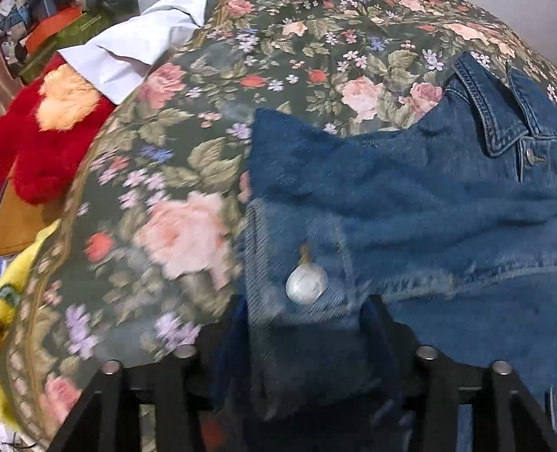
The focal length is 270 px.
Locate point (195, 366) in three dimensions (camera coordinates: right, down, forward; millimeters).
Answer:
(-27, 44, 73)

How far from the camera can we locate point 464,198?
156 millimetres

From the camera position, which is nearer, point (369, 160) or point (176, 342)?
point (176, 342)

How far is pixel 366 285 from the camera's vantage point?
0.416ft

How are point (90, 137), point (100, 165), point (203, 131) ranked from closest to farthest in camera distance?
point (100, 165) → point (203, 131) → point (90, 137)

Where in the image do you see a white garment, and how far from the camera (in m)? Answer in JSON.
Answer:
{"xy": [131, 51], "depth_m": 0.299}

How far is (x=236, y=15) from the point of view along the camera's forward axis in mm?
309

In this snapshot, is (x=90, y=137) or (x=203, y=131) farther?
(x=90, y=137)

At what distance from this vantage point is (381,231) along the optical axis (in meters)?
0.142

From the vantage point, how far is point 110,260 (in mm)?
131

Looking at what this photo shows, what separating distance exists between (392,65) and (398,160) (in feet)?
0.417

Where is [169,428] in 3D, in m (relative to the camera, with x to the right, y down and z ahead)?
(-0.028, 0.047, 0.046)

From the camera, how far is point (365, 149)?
0.171 m

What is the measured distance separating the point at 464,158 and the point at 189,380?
227mm

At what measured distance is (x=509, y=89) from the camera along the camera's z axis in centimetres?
15.1

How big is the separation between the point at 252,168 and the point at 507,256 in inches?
6.68

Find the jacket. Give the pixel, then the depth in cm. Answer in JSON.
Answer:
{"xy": [456, 214], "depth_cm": 14.7}

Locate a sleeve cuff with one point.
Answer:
(300, 301)

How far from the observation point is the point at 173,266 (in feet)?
0.463

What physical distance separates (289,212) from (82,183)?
0.530 feet
